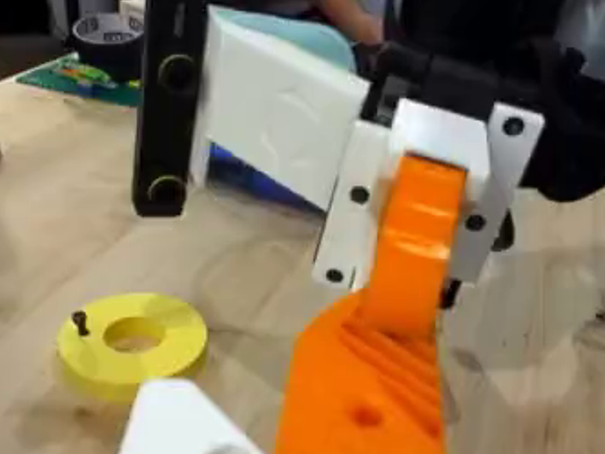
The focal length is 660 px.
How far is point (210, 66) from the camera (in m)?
0.322
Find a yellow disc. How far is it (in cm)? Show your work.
Location: (143, 343)
Endpoints: (63, 372), (197, 313)
Size in pixels = sqrt((197 - 63)^2 + (372 - 313)^2) = 146 px
Physical size ≈ 8.9 cm
Depth = focal length * physical size / size in pixels = 660 * 8.9 / 146 = 40.2 cm
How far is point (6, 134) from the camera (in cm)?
67.5
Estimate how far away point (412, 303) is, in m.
0.183
